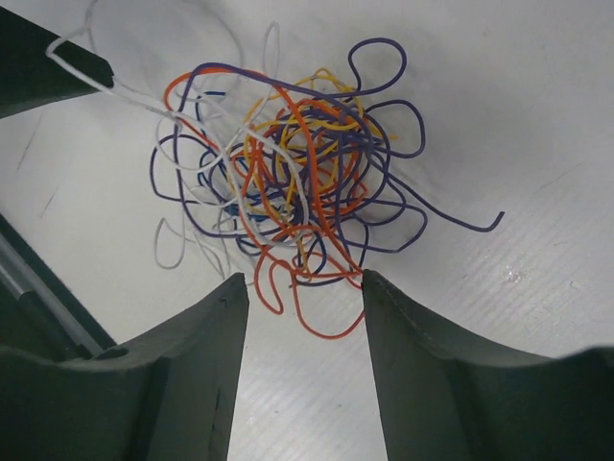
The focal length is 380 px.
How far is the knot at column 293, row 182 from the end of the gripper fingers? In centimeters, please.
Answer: 7.0
